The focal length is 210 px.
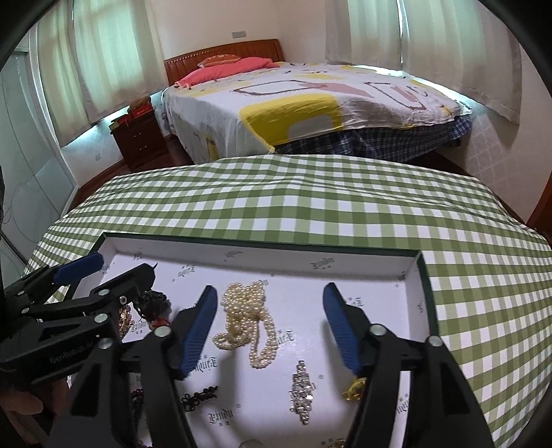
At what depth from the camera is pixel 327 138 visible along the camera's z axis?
0.402 m

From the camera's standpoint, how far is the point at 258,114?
32.6cm

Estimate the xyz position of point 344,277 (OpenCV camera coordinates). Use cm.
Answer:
(6.2, 3.4, 16.3)

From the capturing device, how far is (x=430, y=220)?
18.0 centimetres

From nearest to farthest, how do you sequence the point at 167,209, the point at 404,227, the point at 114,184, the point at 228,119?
the point at 404,227 → the point at 167,209 → the point at 228,119 → the point at 114,184

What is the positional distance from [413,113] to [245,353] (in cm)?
79.3

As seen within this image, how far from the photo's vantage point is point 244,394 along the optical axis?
0.373ft

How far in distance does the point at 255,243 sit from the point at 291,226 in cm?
5.7

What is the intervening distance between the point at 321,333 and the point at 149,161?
2164 millimetres

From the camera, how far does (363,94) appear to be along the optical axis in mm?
435

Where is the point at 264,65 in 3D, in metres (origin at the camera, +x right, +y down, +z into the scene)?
(-0.046, -1.596, 1.493)

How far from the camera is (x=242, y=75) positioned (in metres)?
1.209

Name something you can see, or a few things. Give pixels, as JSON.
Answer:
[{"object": "pearl necklace", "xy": [249, 322]}]

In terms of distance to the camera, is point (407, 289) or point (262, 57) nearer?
point (407, 289)

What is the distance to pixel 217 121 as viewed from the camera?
1.336 feet

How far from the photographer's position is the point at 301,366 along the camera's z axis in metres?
0.123

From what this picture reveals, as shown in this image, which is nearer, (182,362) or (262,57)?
(182,362)

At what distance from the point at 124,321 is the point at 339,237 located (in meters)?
0.225
